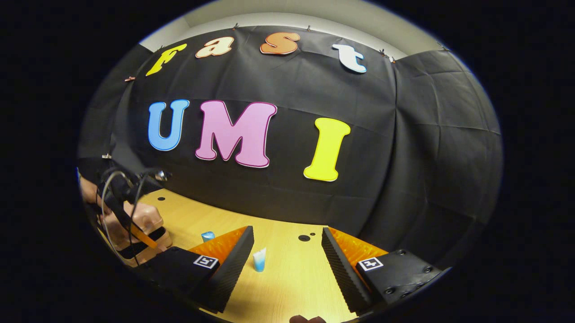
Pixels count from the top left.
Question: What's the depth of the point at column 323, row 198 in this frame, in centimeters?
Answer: 66.2 centimeters.

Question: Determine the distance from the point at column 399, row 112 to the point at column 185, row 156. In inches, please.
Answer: 45.2 inches.

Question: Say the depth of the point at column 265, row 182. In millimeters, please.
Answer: 637 millimeters.

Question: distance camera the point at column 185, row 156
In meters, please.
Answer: 0.592 meters.

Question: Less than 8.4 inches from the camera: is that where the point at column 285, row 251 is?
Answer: No.

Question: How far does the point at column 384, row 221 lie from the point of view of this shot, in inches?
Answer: 23.1 inches.

